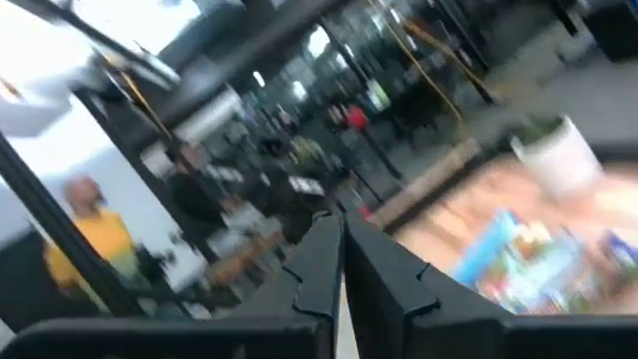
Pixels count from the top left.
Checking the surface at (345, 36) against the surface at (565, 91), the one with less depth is the surface at (565, 91).
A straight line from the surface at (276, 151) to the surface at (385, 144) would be 4.21 meters long.
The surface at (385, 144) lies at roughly 4.80 meters from the camera.
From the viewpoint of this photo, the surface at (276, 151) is 0.70 meters away.
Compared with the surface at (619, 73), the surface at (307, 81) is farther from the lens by 1.47 meters.
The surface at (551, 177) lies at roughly 0.52 meters from the camera.
